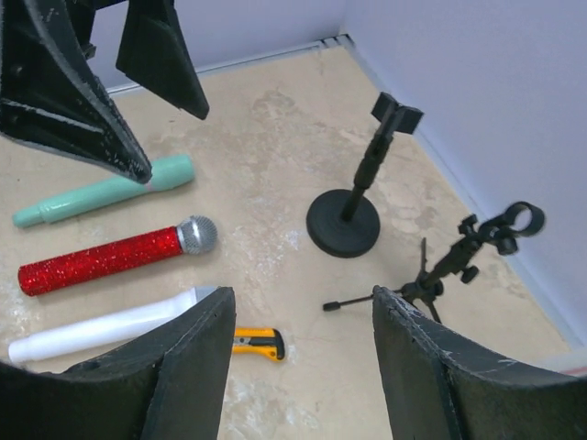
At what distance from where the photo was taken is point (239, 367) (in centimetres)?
47.9

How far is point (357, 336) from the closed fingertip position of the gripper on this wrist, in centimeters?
39.4

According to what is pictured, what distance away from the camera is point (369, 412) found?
470 millimetres

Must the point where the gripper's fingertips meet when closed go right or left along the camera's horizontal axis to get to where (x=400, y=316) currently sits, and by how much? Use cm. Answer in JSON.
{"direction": "right", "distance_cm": 2.5}

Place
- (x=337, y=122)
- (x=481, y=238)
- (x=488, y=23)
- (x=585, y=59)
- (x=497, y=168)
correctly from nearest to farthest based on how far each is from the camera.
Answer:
(x=481, y=238)
(x=585, y=59)
(x=488, y=23)
(x=497, y=168)
(x=337, y=122)

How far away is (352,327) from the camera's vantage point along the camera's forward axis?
51.8cm

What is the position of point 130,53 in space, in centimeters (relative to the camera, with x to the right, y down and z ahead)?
(-11.9, -12.1, 29.5)

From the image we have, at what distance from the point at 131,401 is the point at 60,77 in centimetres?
19.8

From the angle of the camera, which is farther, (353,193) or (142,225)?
(142,225)

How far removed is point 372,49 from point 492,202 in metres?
0.374

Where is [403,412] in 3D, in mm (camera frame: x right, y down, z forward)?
(29, 50, 102)

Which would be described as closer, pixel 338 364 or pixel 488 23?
pixel 338 364

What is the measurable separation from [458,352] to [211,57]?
0.783 m

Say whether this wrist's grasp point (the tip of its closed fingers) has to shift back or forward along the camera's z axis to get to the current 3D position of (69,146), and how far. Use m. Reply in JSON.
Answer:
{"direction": "forward", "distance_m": 0.080}

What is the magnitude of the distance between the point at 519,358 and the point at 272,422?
0.340m

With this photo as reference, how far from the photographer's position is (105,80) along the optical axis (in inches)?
27.34

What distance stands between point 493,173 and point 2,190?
710 millimetres

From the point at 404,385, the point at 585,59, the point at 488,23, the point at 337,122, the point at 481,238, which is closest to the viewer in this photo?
the point at 404,385

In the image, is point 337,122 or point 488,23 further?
point 337,122

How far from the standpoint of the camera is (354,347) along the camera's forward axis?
1.659ft

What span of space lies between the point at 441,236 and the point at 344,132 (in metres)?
0.237

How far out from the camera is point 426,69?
659 millimetres

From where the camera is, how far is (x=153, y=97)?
0.669 meters

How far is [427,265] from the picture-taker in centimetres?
57.5

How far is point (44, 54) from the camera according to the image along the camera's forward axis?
198 mm

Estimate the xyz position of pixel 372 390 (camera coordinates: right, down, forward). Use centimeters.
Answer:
(9.8, 21.0, 48.2)

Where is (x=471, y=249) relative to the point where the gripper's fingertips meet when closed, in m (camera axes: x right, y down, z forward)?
(0.170, 0.001, 0.232)
